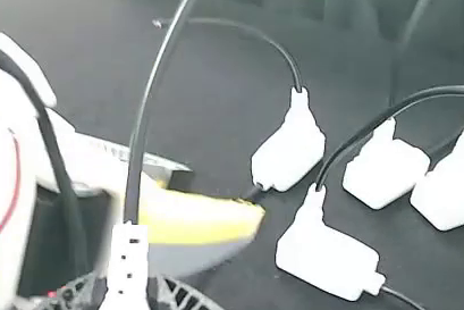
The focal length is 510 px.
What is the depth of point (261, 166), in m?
0.33
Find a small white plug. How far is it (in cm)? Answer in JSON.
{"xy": [293, 150], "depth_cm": 33.5}
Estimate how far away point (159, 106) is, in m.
0.40
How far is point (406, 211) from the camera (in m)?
0.30
